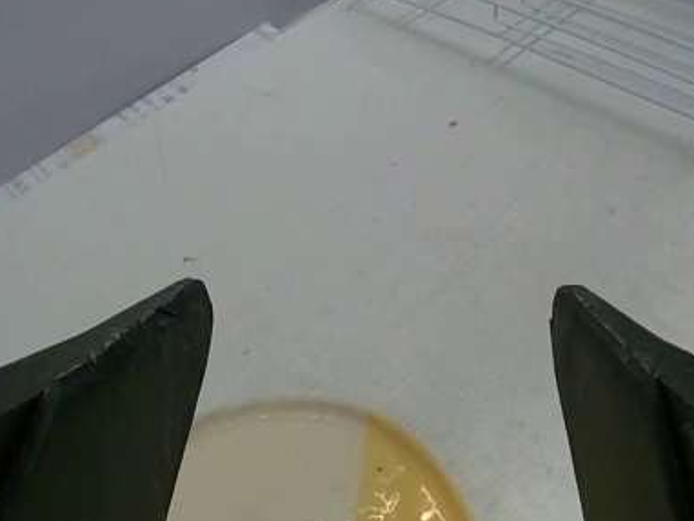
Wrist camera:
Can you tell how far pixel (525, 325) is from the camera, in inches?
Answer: 15.2 in
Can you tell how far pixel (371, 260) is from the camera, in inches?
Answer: 17.4 in
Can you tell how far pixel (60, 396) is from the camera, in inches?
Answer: 3.6 in
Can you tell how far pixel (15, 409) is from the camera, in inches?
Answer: 3.3 in
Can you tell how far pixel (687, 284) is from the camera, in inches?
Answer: 14.9 in
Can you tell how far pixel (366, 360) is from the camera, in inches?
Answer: 15.6 in
